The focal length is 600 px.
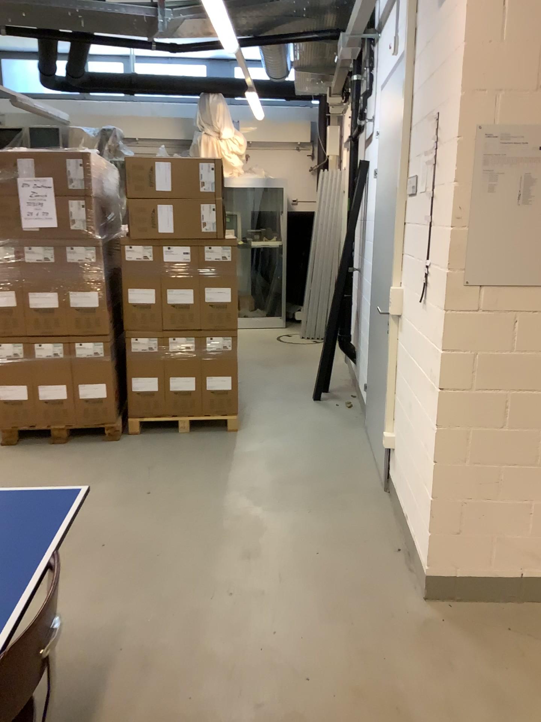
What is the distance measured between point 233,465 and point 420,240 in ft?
5.95

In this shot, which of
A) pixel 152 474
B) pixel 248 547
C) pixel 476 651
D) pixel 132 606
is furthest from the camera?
pixel 152 474

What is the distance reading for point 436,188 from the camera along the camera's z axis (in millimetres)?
2311

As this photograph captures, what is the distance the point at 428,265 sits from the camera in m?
2.49

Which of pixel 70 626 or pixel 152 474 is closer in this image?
pixel 70 626

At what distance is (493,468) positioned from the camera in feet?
7.59

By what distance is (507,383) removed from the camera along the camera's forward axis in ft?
7.27

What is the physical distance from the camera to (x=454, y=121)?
2.04 m

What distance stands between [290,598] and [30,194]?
9.41 ft

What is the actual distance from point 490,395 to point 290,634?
3.82ft

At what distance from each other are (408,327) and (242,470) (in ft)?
4.66

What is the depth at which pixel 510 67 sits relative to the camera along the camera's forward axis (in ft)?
6.56

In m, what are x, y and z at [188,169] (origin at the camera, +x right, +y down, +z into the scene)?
(-0.53, -1.20, 3.94)

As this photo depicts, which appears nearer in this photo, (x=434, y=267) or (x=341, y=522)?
(x=434, y=267)

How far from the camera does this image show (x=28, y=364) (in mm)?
3908

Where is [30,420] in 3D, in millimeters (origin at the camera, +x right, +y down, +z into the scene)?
(-1589, 447, 4004)

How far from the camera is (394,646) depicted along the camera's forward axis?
2.18 metres

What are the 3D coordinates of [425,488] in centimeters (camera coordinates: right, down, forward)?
(62, 53, 237)

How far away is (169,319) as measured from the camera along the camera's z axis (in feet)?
13.5

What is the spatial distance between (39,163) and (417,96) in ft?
7.60

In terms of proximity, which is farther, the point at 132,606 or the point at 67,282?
the point at 67,282

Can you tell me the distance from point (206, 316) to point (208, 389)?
536 millimetres

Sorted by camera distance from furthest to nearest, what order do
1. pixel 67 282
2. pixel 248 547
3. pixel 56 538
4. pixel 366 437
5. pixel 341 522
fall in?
pixel 366 437 > pixel 67 282 > pixel 341 522 > pixel 248 547 > pixel 56 538
